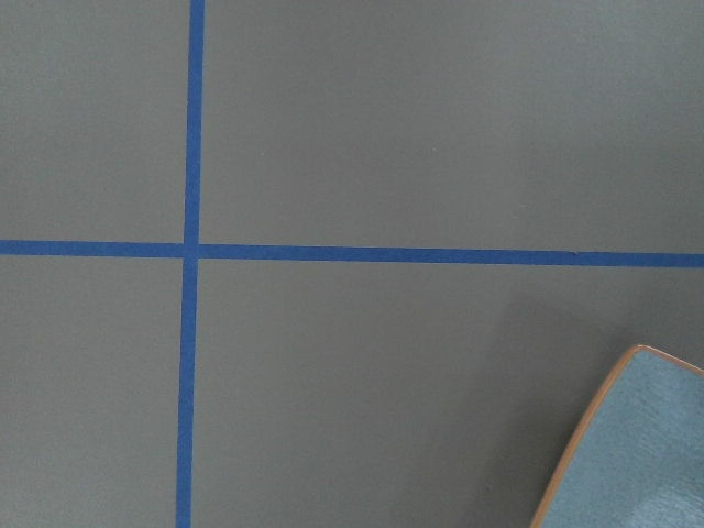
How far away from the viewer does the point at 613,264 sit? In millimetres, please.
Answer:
approx. 364 millimetres
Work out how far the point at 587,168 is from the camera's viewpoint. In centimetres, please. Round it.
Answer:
approx. 37 centimetres
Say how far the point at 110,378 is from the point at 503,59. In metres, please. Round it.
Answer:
approx. 0.35 metres
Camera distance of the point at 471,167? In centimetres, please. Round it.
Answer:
approx. 36 centimetres
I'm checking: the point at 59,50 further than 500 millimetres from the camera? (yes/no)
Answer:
no
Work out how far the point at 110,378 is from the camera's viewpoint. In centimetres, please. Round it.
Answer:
approx. 35 centimetres
